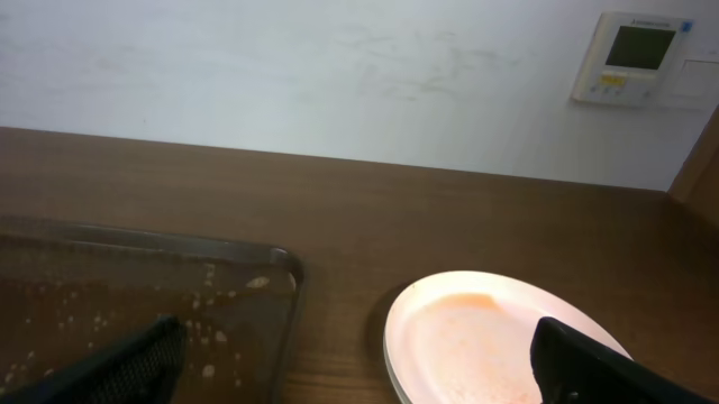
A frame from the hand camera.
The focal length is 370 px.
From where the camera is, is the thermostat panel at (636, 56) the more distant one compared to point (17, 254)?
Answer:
yes
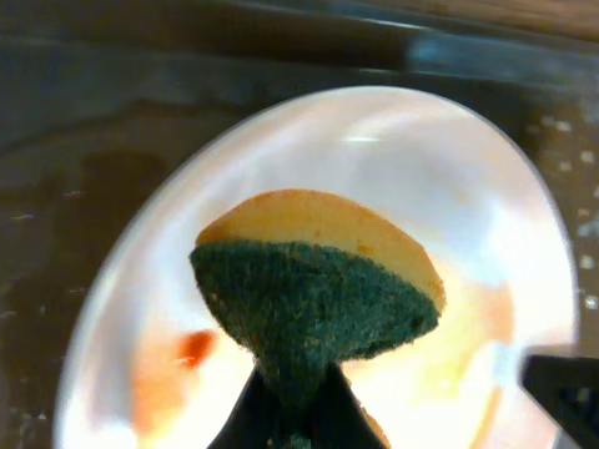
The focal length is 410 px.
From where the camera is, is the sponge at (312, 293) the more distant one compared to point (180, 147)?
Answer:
no
